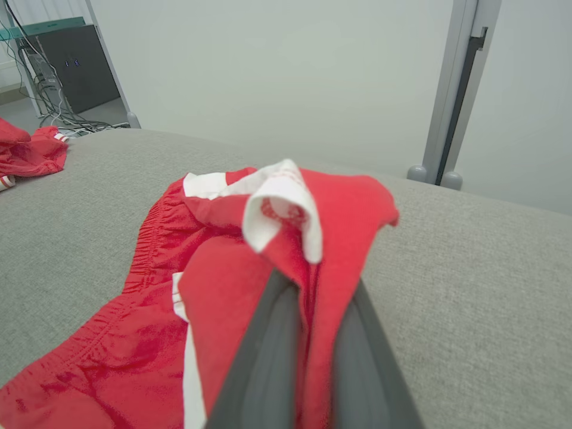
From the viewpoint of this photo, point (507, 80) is 0.425 meters away.
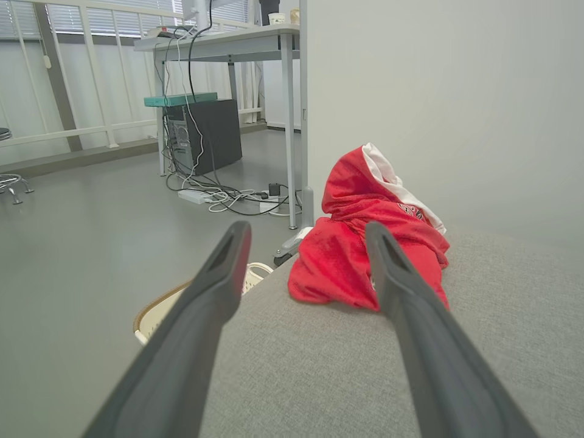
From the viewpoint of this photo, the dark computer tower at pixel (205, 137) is 1.924 meters away.
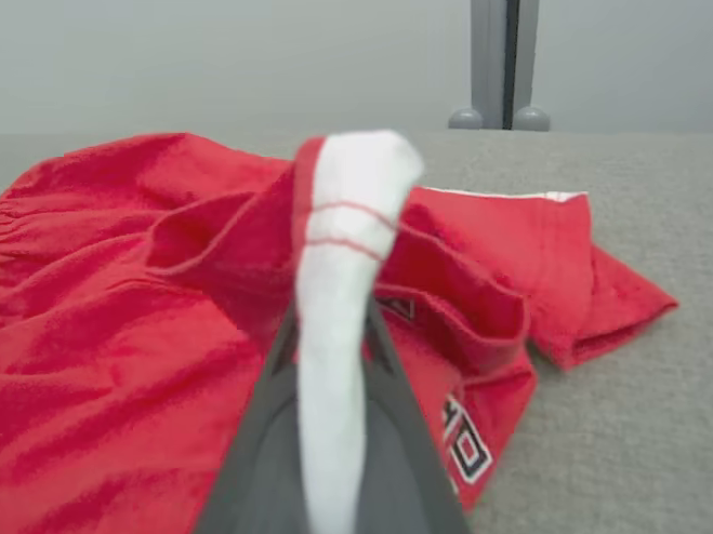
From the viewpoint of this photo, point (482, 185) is 0.267 meters away.
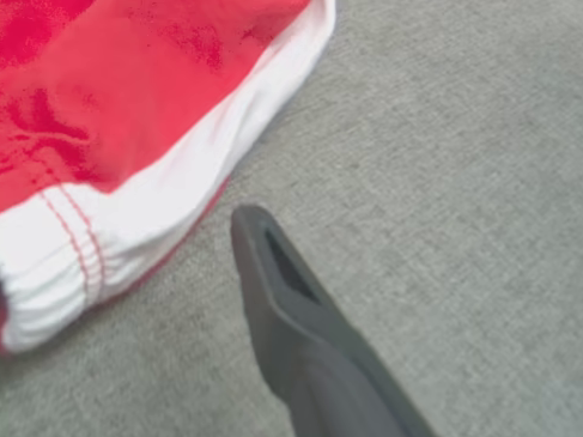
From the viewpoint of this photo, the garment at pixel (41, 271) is 0.088 meters away.
